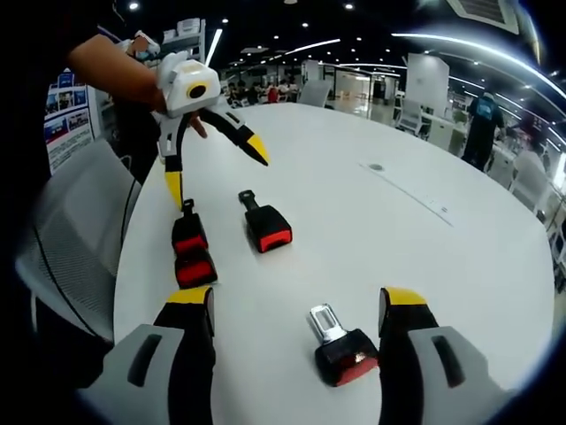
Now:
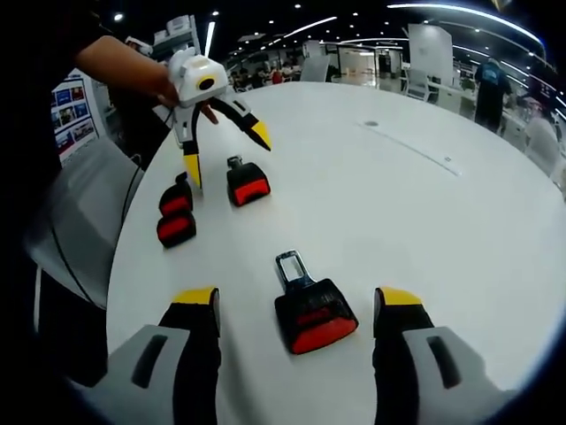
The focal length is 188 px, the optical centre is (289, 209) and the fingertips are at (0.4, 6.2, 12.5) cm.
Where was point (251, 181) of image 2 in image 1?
[276, 230]
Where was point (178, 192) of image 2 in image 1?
[191, 228]
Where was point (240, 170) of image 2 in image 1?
[260, 213]
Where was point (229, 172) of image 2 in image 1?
[247, 213]
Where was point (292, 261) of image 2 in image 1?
[324, 313]
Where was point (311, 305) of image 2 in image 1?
[346, 350]
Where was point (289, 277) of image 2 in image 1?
[324, 328]
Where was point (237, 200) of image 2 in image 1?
[261, 247]
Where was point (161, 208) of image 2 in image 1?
[174, 244]
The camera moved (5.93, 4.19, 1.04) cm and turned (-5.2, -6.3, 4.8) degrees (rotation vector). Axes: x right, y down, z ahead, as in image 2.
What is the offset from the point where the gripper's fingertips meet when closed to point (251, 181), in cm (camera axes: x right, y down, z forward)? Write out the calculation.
Match in image 1: (276, 230)
Lens distortion: small
Corrected for the turn = (276, 230) rotated by (5.2, 6.3, -4.8) degrees = (298, 213)
Disparity in x = 298 − 251 = 47 px
Pixels from centre = 298 − 289 = 9 px
Depth = (focal length × move right − pixels from centre × move ahead) / disparity = (188 × 5.93 − 9 × 1.04) / 47 = (1114.84 − 9.36) / 47 = 1105.48 / 47 = 23.5 cm
Right of the camera = (x − centre x) × depth / focal length = (251 − 289) × 23.5 / 188 = -4.8 cm
Down from the camera = (y − centre y) × depth / focal length = (181 − 209) × 23.5 / 188 = -3.5 cm
From the fingertips = (right, down, depth) − fingertips = (-4.8, -3.5, 23.5) − (0.4, 6.2, 12.5) = (-5.2, -9.7, 11.0) cm
Between the fingers? no
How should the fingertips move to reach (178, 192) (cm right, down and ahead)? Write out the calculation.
Match in image 1: (191, 228)
Lens distortion: too large to triangulate
Depth by eye ≈ 24.2 cm
Right of the camera ≈ -16.4 cm
Down from the camera ≈ -2.4 cm
From the fingertips = (right, down, depth) − fingertips = (-16.4, -2.4, 24.2) − (0.4, 6.2, 12.5) = (-16.8, -8.6, 11.7) cm
Between the fingers? no
